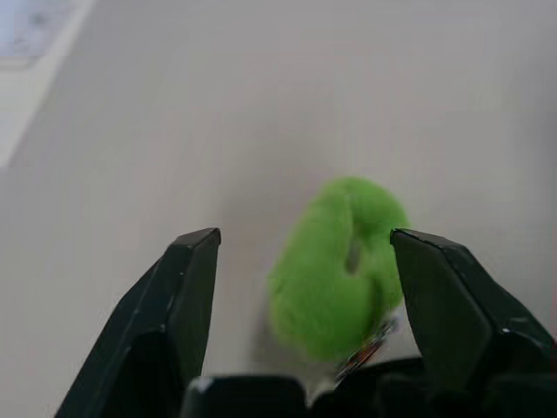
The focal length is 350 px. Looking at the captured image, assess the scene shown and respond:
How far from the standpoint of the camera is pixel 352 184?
138 mm

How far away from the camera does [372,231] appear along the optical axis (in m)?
0.131

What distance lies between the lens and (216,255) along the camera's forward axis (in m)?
0.096

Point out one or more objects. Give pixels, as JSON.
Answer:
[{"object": "fuzzy green ring", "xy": [336, 270]}]

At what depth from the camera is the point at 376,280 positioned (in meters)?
0.119

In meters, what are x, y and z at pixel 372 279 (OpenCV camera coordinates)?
(0.033, 0.024, 0.119)

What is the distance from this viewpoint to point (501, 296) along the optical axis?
0.065 metres

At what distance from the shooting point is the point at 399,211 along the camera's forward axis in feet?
0.444

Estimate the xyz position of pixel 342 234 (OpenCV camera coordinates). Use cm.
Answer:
(2.3, 0.9, 12.5)

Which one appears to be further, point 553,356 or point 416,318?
point 416,318

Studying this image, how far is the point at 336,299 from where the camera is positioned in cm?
11.3

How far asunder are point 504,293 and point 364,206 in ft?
0.229

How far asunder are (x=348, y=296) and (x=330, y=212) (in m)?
0.031

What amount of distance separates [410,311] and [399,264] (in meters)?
0.014

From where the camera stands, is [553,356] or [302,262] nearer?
[553,356]

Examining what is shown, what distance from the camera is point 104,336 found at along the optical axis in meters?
0.062

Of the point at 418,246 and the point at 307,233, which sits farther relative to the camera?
the point at 307,233

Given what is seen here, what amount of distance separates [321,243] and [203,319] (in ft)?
0.180
